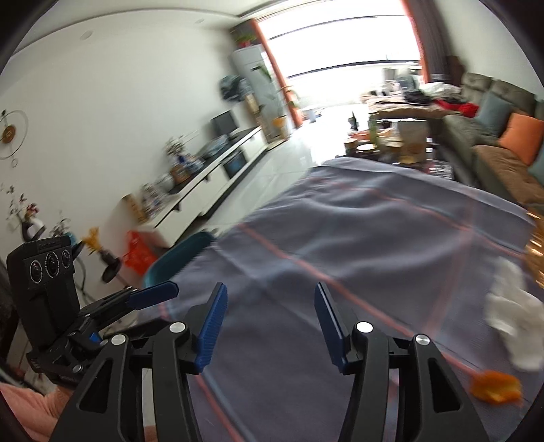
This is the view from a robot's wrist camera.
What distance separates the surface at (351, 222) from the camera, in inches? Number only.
9.2
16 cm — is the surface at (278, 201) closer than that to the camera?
No.
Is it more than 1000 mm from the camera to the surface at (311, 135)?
Yes.
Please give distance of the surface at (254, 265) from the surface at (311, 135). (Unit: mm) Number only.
3000
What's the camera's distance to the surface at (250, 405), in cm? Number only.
12.9
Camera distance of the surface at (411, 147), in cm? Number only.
74.5
